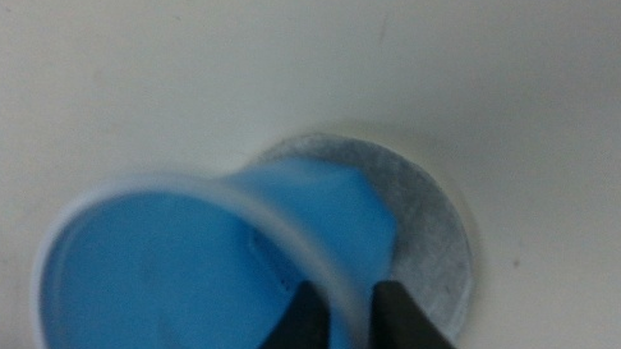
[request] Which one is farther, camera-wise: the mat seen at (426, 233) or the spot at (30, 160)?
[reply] The spot at (30, 160), it's more distant.
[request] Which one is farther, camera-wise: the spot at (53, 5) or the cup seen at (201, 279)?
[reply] The spot at (53, 5), it's more distant.
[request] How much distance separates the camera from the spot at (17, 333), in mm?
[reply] It's about 209 millimeters away.
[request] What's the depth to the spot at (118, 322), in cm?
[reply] Its depth is about 15.8 centimeters.
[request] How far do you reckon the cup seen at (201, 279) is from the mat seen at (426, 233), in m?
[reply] roughly 0.070 meters
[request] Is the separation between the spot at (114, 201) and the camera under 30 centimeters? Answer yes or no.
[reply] yes
